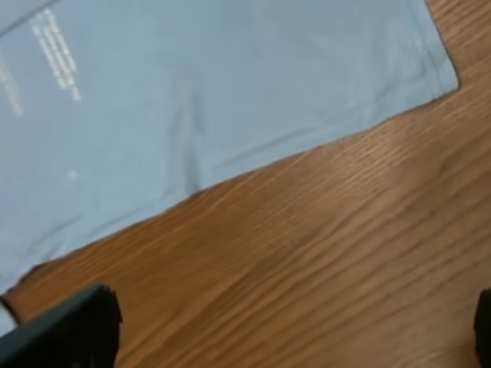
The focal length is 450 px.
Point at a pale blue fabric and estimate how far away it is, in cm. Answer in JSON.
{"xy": [242, 44], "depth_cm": 30.6}
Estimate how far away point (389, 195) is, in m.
0.287
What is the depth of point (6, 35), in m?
0.371
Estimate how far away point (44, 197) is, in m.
0.379
